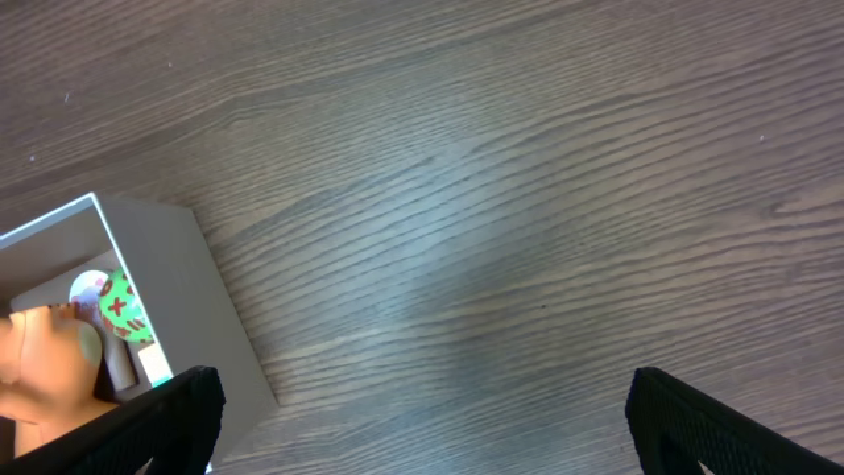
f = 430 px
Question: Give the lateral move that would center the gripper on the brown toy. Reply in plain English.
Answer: The sideways correction needed to align the end effector with the brown toy is 10.4 inches to the left.

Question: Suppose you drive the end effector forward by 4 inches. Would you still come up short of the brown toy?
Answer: Yes

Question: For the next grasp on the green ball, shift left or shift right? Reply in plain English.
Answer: With respect to the fingers, the green ball is located on the left.

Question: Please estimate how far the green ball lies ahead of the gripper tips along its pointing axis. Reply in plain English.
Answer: Ignoring sideways offset, the green ball is ahead of the fingertips along the tool axis by 6.8 inches.

